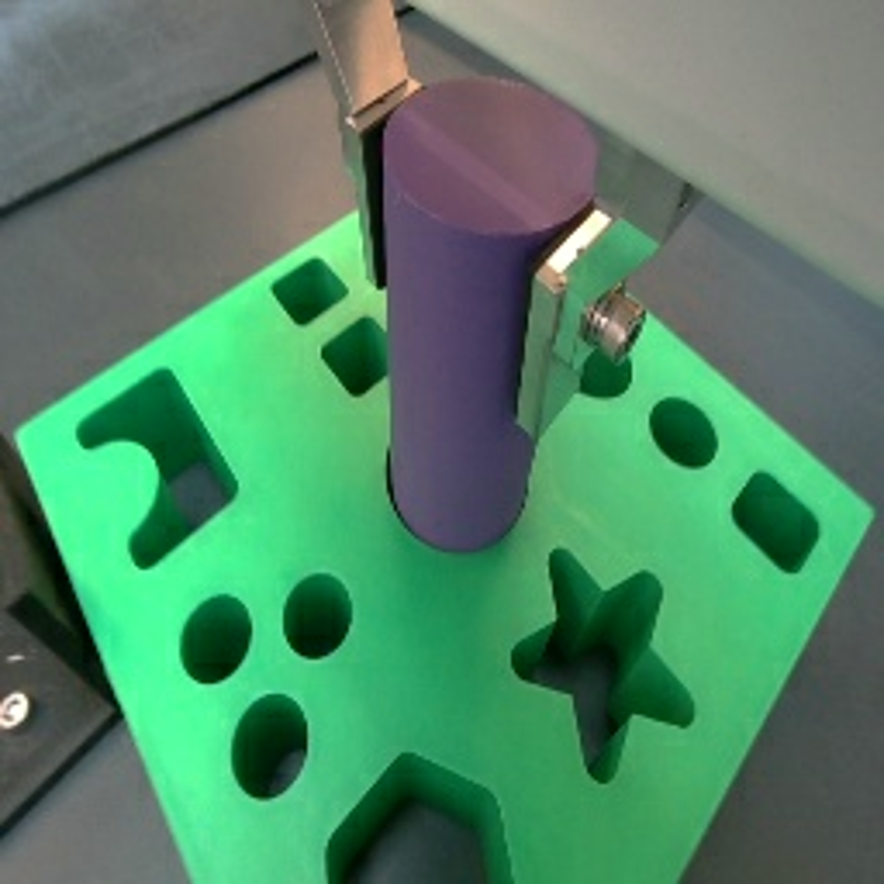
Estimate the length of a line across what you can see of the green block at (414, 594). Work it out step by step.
Actual size ≈ 25.2 cm
Opposite edges: (59, 404), (738, 767)
Size in pixels = √((738 - 59)² + (767 - 404)²) = 770 px
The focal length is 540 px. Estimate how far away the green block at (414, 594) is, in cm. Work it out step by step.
Depth = focal length · actual size / size in pixels = 540 · 25.2 / 770 = 17.7 cm
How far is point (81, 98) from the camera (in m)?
0.351
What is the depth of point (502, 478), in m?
0.158
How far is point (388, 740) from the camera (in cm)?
15.5
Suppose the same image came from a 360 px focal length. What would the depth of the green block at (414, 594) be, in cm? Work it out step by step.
Depth = focal length · actual size / size in pixels = 360 · 25.2 / 770 = 11.8 cm
